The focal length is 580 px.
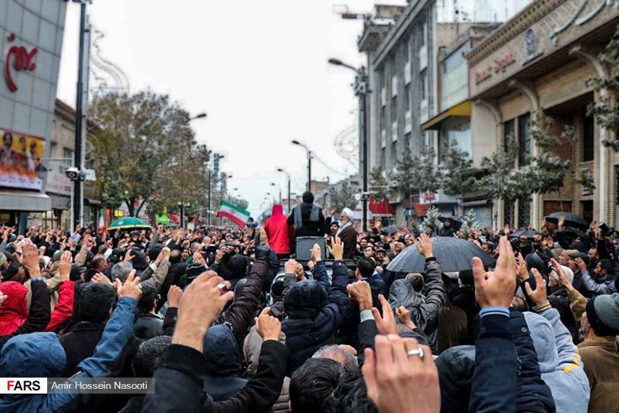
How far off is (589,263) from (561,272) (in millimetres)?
5926

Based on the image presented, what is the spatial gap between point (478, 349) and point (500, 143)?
3109 cm

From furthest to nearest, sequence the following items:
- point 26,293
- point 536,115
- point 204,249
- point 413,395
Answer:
point 536,115 → point 204,249 → point 26,293 → point 413,395

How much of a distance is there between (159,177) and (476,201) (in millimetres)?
18706

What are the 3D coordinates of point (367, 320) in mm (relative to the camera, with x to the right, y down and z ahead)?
(361, 707, 3582)

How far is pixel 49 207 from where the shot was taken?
1070 inches

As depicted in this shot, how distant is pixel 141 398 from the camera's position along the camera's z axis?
8.89ft

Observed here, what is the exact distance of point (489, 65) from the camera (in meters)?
29.9

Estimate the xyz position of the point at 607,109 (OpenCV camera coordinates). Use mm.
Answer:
(7356, -2385, 14273)

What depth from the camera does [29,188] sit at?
84.0 ft

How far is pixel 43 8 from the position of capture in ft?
83.2

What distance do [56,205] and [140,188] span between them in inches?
182

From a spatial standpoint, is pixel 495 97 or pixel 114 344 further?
pixel 495 97

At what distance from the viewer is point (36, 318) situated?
4.23 metres

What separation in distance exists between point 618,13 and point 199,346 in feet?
66.4

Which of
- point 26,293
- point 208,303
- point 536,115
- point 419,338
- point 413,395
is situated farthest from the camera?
point 536,115

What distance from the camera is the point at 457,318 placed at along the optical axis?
4.70 meters

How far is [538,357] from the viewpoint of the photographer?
3004 millimetres

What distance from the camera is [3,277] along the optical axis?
649cm

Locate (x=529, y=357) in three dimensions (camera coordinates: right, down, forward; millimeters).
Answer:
(1000, 685, 2635)

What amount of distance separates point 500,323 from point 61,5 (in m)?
28.7

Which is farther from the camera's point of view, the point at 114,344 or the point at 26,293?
the point at 26,293

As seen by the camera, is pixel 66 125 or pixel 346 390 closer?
pixel 346 390
